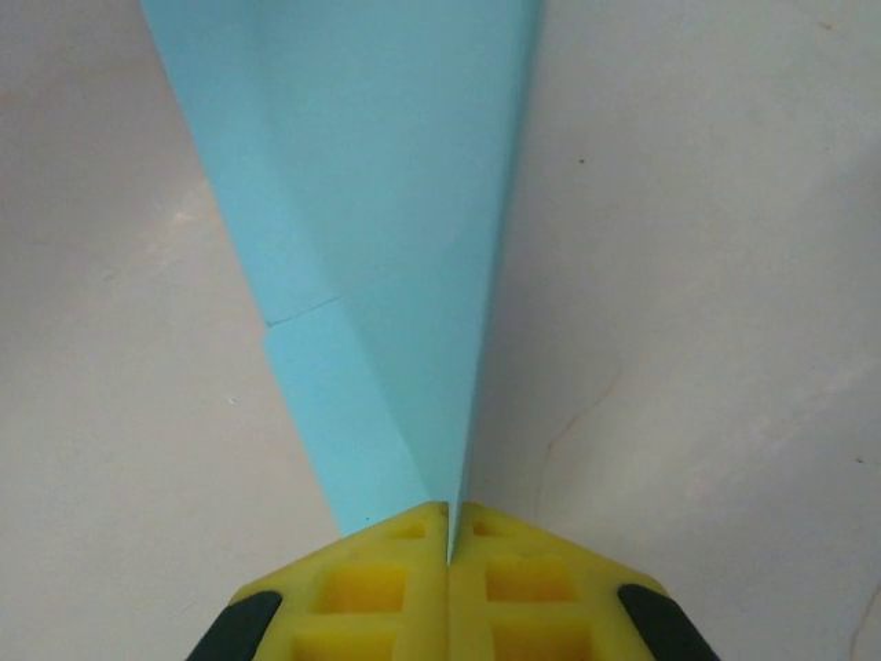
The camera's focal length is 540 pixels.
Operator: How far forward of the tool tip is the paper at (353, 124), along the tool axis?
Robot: 0.045 metres
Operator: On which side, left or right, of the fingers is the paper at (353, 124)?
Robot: left
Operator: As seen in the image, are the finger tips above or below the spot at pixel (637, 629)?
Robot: above
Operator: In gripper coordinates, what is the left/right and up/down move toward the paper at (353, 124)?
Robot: left: 0.019 metres, up: 0.062 metres
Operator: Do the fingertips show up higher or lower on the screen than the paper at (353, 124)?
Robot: lower
